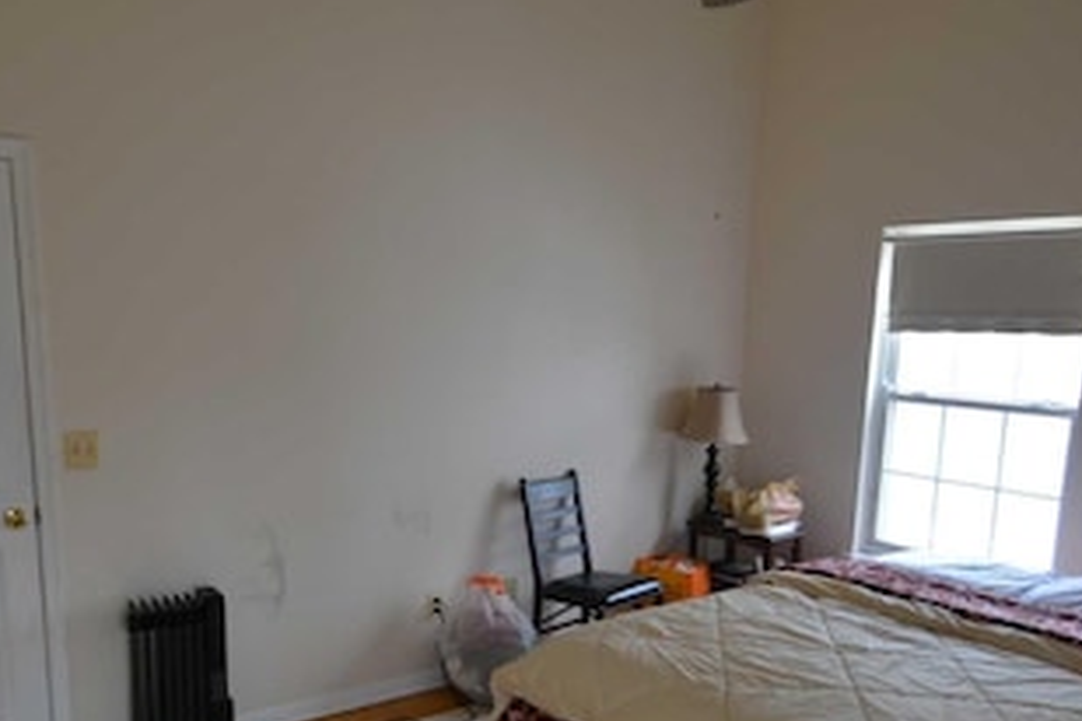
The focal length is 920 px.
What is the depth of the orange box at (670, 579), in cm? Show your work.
Opposite edges: (634, 572), (710, 572)
True size ≈ 35.3 cm
Apparent size = 710 − 634 = 76 px
Distance = focal length × true size ÷ apparent size = 920 × 35.3 ÷ 76 = 427.3 cm
